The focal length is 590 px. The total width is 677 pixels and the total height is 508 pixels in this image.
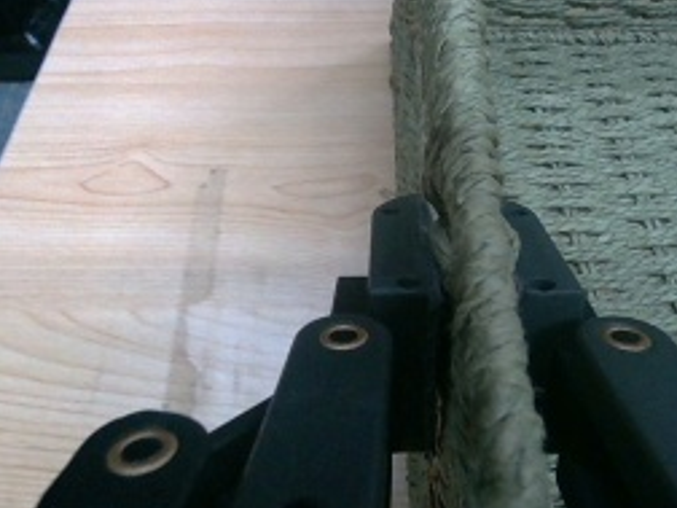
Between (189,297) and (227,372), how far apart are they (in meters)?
0.03

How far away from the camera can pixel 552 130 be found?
0.21m

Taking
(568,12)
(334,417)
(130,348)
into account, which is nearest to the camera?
(334,417)

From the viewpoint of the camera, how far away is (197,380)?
0.581 feet

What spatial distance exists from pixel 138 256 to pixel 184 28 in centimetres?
12.0

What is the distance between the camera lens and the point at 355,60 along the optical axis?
24.7 centimetres

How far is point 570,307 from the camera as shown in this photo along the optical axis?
0.08m

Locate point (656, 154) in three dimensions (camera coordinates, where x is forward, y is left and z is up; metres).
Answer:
(0.202, -0.117, 0.036)

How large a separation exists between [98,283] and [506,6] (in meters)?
0.19

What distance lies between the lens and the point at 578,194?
0.19 metres

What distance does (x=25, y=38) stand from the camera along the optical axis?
3.810 feet

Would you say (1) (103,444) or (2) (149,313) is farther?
(2) (149,313)

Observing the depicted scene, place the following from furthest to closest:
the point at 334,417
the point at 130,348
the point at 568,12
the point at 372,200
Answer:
the point at 568,12
the point at 372,200
the point at 130,348
the point at 334,417

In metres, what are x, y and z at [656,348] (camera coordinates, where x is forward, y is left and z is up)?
(0.069, -0.039, -0.012)

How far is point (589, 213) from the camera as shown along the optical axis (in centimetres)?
19.0

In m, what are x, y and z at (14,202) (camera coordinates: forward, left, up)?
(0.217, 0.114, 0.018)

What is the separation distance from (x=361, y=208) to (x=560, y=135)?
79 mm

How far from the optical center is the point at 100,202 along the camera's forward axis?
0.704 feet

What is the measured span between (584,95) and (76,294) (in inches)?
7.71

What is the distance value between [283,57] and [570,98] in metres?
0.12

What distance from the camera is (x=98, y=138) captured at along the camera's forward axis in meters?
0.23

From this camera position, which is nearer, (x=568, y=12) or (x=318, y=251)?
(x=318, y=251)

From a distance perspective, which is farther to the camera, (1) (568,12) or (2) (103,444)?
(1) (568,12)
